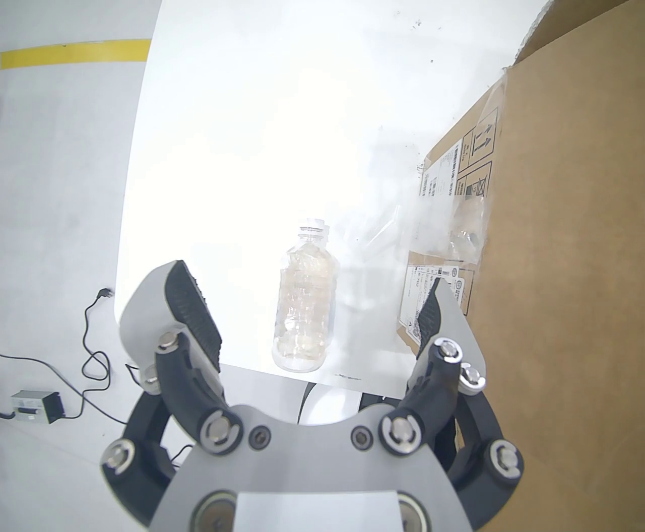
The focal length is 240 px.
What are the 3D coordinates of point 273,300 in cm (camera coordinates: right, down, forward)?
(-5.4, 4.3, 33.5)

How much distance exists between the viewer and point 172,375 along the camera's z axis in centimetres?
7.0

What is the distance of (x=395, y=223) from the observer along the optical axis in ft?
1.04

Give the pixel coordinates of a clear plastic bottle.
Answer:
(304, 272)

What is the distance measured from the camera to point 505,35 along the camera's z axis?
28.3 centimetres

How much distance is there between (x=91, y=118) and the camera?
0.94 meters

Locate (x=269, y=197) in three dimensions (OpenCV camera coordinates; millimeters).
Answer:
(-59, -97, 324)

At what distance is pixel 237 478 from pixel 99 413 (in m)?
1.51

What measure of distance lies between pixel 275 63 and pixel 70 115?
125.1 cm

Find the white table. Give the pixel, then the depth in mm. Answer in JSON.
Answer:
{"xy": [262, 127], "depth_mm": 318}

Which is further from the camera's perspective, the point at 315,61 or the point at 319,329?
the point at 315,61

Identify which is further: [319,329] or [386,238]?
[386,238]

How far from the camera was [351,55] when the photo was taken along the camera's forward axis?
0.30 metres

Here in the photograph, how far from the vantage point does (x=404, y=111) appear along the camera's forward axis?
0.30 meters

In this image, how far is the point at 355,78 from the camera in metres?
0.30

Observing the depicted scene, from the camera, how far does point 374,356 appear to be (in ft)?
1.09

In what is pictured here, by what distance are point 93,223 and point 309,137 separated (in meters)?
1.13

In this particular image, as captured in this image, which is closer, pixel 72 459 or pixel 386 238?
pixel 386 238

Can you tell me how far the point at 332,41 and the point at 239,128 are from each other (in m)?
0.17
